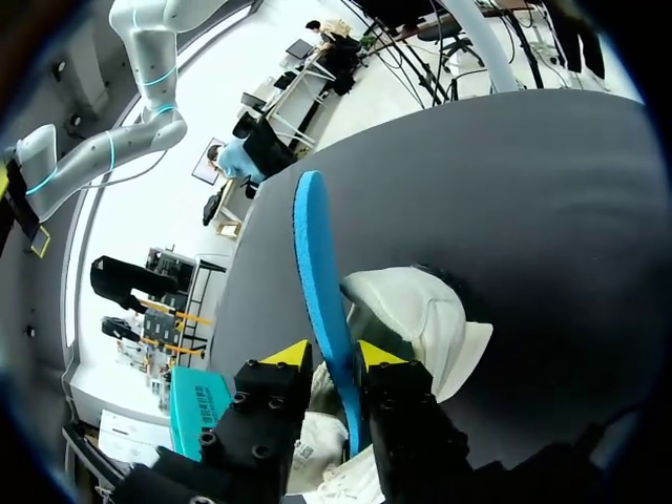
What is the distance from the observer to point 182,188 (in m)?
2.276

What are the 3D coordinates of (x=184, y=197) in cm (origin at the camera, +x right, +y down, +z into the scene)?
(-193.2, -77.0, 231.5)

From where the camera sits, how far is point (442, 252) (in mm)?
199

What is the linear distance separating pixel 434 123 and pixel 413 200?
0.136 m

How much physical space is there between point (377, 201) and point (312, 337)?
0.696 ft

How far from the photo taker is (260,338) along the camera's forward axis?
41.6cm

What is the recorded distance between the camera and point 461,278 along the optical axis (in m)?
0.176

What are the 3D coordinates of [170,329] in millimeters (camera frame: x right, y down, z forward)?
(-1967, 862, 2036)

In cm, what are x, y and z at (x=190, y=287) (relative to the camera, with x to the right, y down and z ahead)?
(-163.2, 33.6, 213.0)

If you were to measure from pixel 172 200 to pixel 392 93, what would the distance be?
2.873 metres

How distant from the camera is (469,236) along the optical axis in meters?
0.181

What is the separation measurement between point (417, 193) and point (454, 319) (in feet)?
0.588

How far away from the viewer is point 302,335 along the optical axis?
0.318 m

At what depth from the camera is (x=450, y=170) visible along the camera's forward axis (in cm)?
21.6

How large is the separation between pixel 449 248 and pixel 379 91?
2664 millimetres

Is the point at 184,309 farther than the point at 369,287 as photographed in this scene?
Yes

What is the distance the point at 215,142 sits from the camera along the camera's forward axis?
7.905 ft

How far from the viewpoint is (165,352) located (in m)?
1.986

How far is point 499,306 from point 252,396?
181mm

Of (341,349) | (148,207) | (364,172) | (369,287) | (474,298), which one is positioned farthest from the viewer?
(148,207)

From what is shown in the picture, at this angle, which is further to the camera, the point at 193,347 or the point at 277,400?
the point at 193,347

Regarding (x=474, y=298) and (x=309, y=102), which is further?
(x=309, y=102)

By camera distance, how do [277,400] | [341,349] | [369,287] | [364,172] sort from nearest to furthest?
[277,400] → [341,349] → [369,287] → [364,172]
